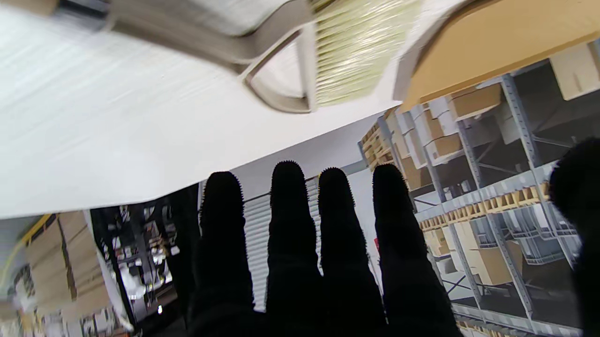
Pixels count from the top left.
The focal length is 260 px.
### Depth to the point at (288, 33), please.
Somewhere near 15.7 centimeters.

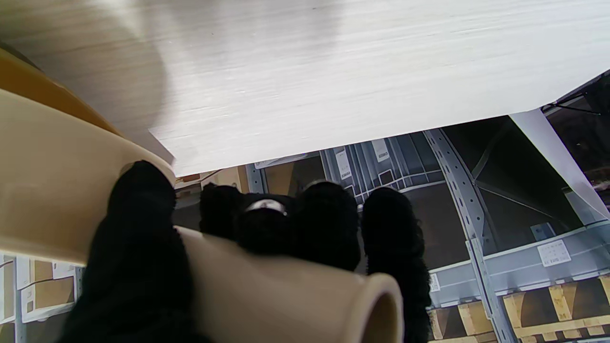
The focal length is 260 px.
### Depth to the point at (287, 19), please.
Somewhere near 15.2 centimeters.

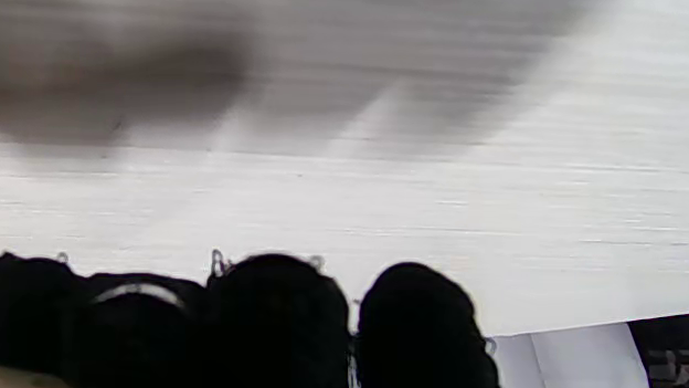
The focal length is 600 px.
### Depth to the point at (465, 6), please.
Somewhere near 9.0 centimeters.

